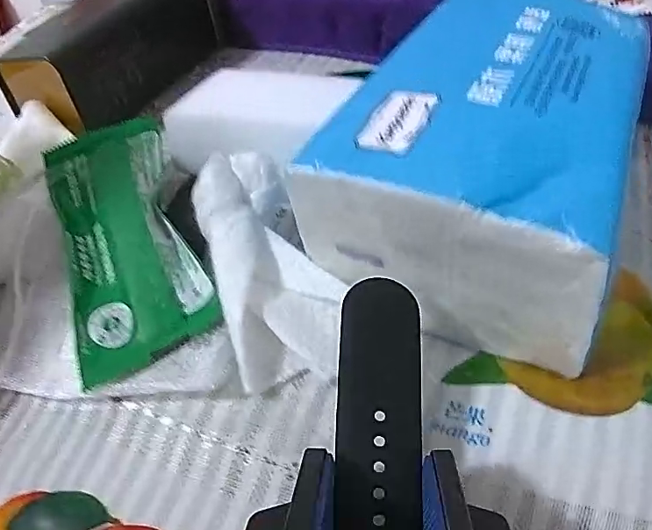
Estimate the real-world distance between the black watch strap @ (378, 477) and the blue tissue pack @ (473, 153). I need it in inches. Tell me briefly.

approx 3.2 in

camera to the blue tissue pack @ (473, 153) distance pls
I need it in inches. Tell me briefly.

Close to 5.1 in.

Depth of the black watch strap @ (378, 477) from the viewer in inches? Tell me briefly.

The camera is 4.2 in from the black watch strap @ (378, 477).

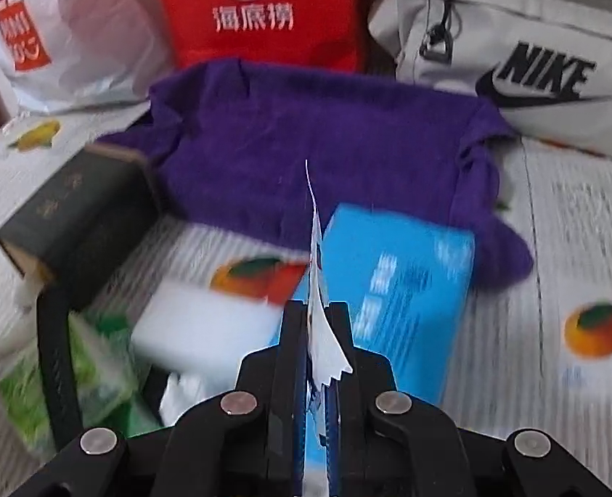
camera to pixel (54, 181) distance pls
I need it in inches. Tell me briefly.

12.4 in from the camera.

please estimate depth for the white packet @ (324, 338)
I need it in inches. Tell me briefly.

Maybe 4.1 in.

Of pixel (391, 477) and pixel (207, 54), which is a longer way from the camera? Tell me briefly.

Pixel (207, 54), by depth.

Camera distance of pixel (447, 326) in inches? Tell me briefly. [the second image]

Around 8.3 in.

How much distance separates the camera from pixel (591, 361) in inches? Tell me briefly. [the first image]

Close to 5.8 in.

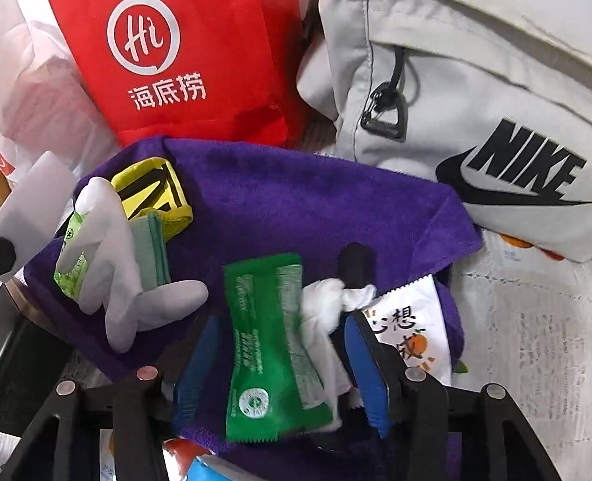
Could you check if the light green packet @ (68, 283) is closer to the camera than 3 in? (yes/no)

no

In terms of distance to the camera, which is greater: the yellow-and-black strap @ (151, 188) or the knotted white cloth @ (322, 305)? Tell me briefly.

The more distant is the yellow-and-black strap.

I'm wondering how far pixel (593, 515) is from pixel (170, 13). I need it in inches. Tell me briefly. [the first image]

About 12.2 in, straight-line.

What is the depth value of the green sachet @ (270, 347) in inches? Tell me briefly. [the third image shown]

The camera is 6.1 in from the green sachet @ (270, 347).

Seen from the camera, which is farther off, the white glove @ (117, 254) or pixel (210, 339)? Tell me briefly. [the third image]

That would be the white glove @ (117, 254).

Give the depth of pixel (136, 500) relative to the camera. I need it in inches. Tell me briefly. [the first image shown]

Pixel (136, 500) sits about 5.5 in away.

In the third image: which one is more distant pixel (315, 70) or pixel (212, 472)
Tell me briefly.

Pixel (315, 70) is the farther one.

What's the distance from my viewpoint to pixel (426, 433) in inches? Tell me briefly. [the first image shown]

I'd say 5.5 in.

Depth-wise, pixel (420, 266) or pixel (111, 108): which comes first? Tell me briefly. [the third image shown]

Pixel (420, 266), I think.

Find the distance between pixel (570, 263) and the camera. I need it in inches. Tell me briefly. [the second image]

11.6 in, roughly.

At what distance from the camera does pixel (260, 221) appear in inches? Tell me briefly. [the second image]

The camera is 12.8 in from pixel (260, 221).

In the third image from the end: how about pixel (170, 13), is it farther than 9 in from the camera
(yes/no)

yes

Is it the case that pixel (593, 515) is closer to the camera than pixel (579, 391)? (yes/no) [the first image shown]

yes

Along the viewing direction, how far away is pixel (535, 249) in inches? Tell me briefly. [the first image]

Roughly 4.7 in from the viewpoint.

